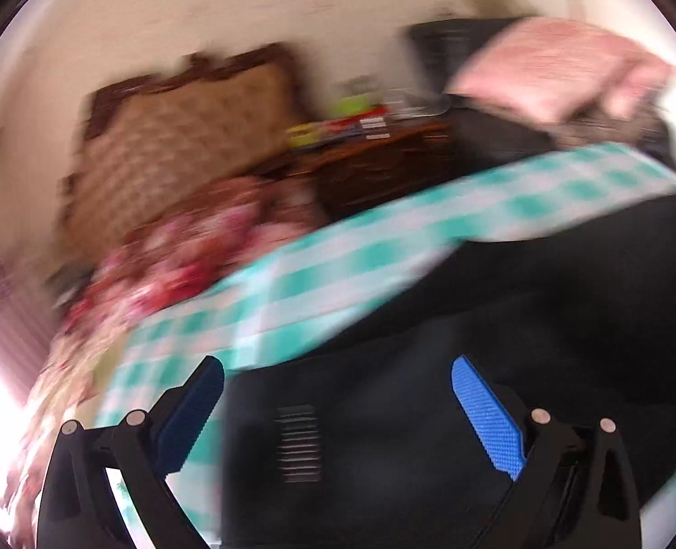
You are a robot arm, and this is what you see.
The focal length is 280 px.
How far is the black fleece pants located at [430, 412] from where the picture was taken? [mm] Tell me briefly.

Maybe 172 mm.

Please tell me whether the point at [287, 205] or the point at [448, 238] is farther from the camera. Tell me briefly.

the point at [287, 205]

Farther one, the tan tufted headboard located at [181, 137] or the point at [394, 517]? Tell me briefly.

The tan tufted headboard located at [181, 137] is further away.

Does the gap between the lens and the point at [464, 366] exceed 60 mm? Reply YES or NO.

YES

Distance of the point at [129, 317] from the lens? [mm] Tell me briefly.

609 mm or so.

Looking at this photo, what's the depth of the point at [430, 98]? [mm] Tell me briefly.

I'd estimate 934 mm.

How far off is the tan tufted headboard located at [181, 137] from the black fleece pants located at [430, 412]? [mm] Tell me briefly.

About 1507 mm, straight-line.

